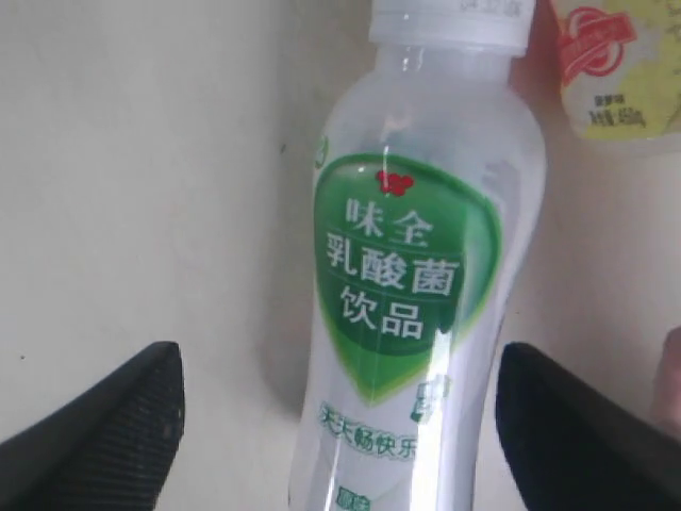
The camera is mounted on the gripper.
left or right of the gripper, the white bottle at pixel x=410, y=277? Relative to the gripper, the white bottle at pixel x=410, y=277 is on the right.
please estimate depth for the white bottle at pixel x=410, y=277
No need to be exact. The camera's distance to the white bottle at pixel x=410, y=277 comes out to 0.13 meters.
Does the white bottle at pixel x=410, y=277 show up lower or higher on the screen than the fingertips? In the picture, the white bottle at pixel x=410, y=277 appears higher than the fingertips.
